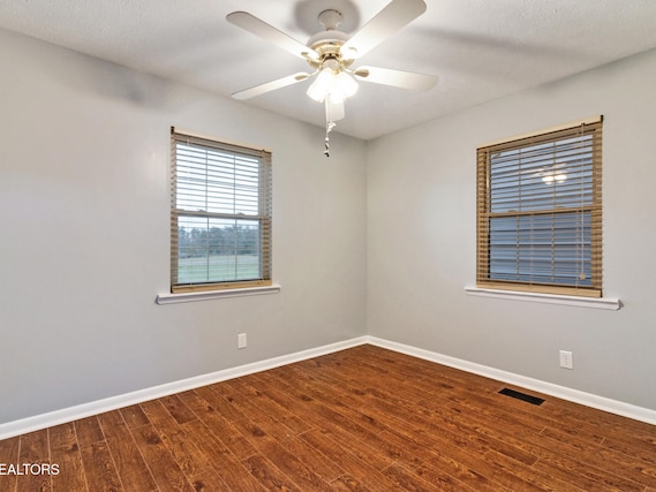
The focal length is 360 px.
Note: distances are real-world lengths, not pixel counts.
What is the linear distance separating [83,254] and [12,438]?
3.77 feet

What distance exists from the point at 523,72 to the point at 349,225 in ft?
7.08

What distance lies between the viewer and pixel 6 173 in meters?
2.16

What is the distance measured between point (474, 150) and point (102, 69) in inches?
120

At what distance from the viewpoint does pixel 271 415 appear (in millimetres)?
2449

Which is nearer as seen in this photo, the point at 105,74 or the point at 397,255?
the point at 105,74

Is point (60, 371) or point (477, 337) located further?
point (477, 337)

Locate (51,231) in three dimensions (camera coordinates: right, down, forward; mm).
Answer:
(-1776, -97, 2296)

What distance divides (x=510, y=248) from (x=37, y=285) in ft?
11.6

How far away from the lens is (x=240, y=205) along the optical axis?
3.24 m

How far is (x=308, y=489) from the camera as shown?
5.63 feet

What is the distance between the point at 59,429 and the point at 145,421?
499 millimetres

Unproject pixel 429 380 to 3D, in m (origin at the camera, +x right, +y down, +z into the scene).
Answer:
(0.86, 1.15, 3.08)

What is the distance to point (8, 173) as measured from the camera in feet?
7.10

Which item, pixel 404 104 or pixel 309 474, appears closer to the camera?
pixel 309 474

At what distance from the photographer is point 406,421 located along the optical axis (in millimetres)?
2376

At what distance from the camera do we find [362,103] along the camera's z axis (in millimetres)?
3199

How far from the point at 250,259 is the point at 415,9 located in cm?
242

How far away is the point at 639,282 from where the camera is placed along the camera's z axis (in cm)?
244

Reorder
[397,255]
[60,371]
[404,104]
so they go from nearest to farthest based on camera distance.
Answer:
1. [60,371]
2. [404,104]
3. [397,255]

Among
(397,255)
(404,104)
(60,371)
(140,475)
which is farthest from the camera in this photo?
(397,255)

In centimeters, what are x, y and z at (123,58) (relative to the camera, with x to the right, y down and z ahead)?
(-141, -130, 248)

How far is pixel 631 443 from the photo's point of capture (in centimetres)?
212
